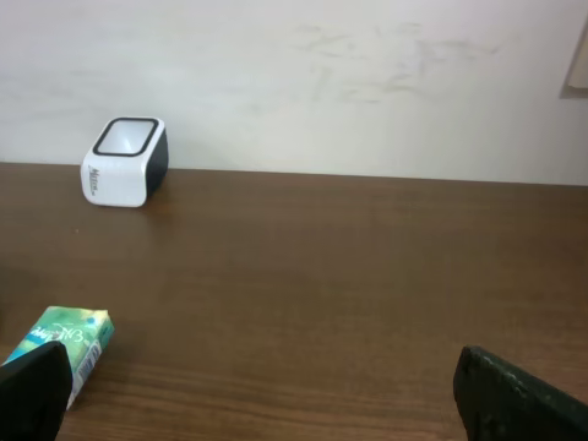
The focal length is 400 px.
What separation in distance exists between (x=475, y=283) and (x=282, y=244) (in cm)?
20.0

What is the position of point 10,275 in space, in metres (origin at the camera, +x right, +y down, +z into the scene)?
(-0.291, 0.056, 0.382)

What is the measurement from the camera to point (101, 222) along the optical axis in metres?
0.48

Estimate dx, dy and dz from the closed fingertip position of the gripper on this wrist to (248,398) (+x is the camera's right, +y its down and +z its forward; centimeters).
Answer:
(-2.5, 9.1, 18.4)

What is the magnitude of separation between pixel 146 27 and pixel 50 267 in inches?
13.79

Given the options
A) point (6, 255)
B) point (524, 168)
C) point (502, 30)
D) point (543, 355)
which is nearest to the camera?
point (543, 355)

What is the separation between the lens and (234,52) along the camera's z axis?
1.789 ft

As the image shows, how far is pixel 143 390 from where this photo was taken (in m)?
0.28

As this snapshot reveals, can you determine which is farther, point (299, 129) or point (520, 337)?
point (299, 129)

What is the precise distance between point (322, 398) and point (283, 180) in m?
0.37

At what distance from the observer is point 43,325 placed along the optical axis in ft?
0.93

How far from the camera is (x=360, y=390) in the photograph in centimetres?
29.1

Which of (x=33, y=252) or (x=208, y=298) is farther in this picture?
(x=33, y=252)

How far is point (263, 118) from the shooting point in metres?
0.59

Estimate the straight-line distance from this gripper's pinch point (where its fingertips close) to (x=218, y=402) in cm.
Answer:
20.7

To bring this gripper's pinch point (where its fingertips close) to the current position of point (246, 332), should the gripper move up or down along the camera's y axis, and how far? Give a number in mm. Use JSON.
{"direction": "down", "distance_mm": 60}

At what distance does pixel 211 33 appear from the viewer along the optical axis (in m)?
0.54

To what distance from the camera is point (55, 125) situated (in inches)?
23.98

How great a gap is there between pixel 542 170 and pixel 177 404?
1.943 feet

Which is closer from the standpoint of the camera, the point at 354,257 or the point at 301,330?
the point at 301,330

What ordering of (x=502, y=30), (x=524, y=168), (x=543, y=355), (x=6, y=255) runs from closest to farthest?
(x=543, y=355)
(x=6, y=255)
(x=502, y=30)
(x=524, y=168)

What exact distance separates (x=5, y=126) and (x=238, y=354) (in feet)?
1.93

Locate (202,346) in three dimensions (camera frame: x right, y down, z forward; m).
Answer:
(-0.074, 0.102, 0.317)

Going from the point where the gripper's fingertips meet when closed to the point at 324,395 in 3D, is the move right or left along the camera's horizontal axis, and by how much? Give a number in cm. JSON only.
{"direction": "right", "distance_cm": 2.9}

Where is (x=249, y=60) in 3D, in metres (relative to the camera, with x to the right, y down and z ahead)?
(-0.063, -0.224, 0.550)

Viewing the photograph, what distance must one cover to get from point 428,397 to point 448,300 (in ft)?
0.38

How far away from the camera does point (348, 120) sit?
0.58m
